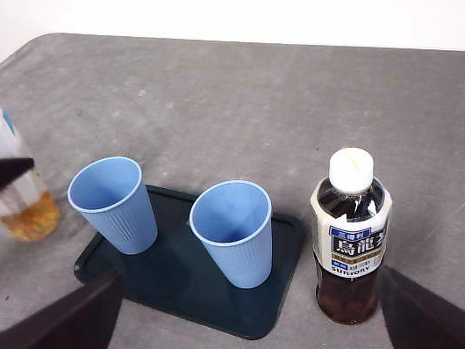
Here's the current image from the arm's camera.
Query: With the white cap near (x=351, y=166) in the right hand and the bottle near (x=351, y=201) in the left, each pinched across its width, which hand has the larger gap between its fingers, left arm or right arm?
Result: left arm
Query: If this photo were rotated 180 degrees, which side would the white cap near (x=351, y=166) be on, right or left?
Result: left
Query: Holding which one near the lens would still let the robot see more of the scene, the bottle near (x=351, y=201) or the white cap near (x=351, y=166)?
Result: the white cap
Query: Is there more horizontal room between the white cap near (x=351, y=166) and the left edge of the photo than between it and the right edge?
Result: yes
